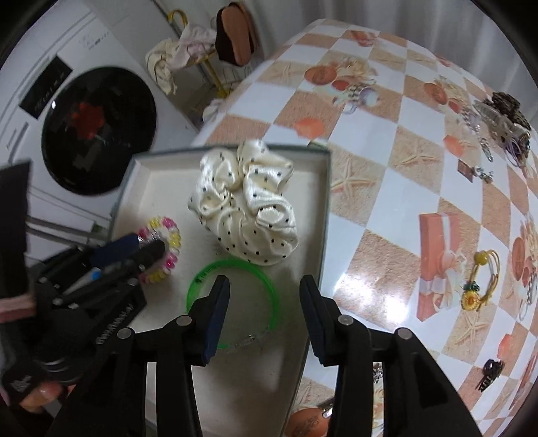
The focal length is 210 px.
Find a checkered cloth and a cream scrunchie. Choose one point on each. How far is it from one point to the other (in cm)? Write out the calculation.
Checkered cloth: pixel (395, 157), depth: about 16.5 cm
Cream scrunchie: pixel (253, 222), depth: about 15.2 cm
Gap across the image: about 15.2 cm
Depth gap = 16.5 - 15.2 = 1.3 cm
Total distance = sqrt(gap across the image^2 + depth gap^2) = sqrt(15.2^2 + 1.3^2) = 15.3 cm
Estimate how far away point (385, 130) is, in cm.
17.3
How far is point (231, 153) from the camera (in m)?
0.144
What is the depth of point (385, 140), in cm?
17.1
